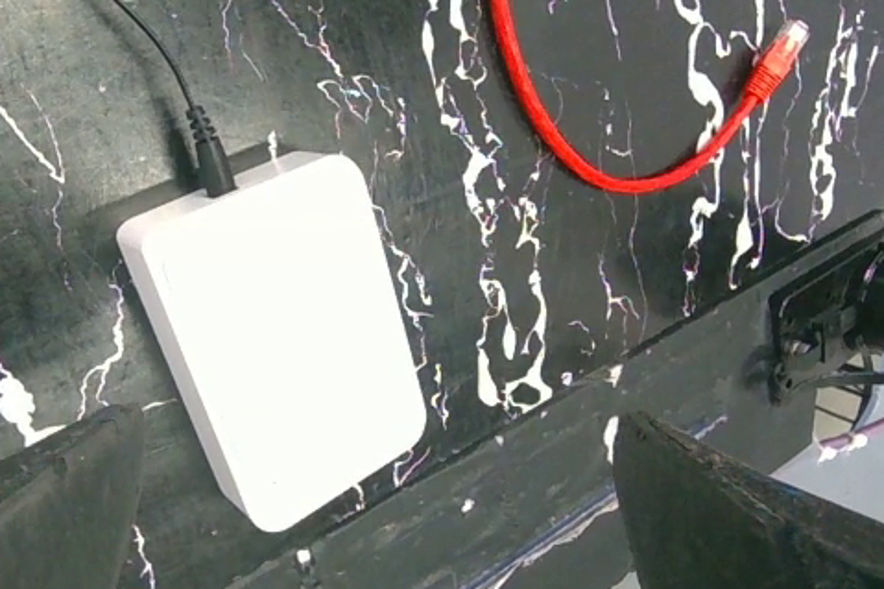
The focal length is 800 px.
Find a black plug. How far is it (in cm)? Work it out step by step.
Pixel: (215, 174)
Edges: (197, 106), (220, 196)
Size in pixels = √((220 - 197)² + (196 - 106)²) = 93 px
True size ≈ 2.5 cm
Distance from the camera = focal length × true size / size in pixels = 800 × 2.5 / 93 = 21.5 cm
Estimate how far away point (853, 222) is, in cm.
47.0
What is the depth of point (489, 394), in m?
0.322
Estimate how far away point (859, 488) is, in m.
0.563
